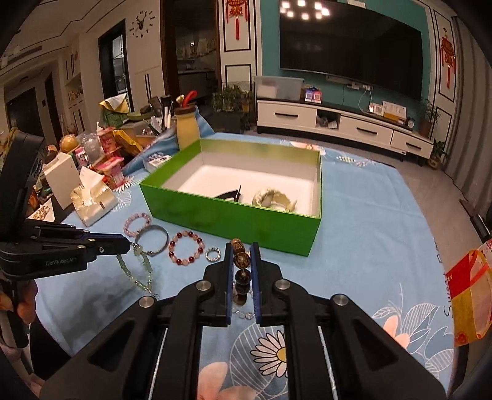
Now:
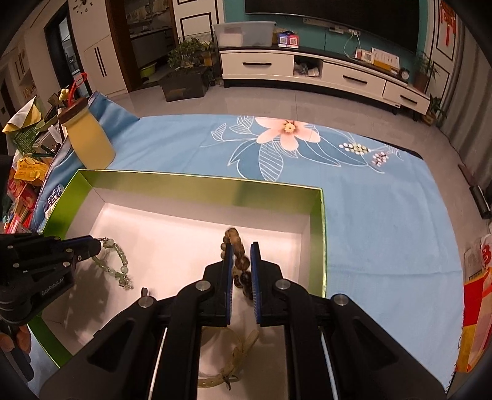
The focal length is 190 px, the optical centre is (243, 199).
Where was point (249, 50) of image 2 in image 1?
[281, 102]
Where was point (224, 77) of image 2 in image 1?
[258, 123]
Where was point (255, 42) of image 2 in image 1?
[286, 95]
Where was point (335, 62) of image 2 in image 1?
[351, 115]
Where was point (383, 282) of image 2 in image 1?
[358, 203]
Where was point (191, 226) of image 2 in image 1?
[261, 174]
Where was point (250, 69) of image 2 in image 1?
[280, 119]
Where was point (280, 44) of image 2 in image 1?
[306, 98]
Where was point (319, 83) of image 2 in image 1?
[336, 134]
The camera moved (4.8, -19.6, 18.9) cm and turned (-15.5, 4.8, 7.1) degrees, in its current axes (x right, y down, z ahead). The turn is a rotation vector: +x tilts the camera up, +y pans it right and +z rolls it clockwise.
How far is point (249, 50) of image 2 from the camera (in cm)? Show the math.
Match in image 1: (281, 102)
Lens distortion: too large to triangulate
Estimated depth ≈ 114.8 cm
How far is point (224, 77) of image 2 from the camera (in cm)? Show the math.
Match in image 1: (258, 123)
Lens distortion: too large to triangulate
Estimated depth ≈ 139.2 cm
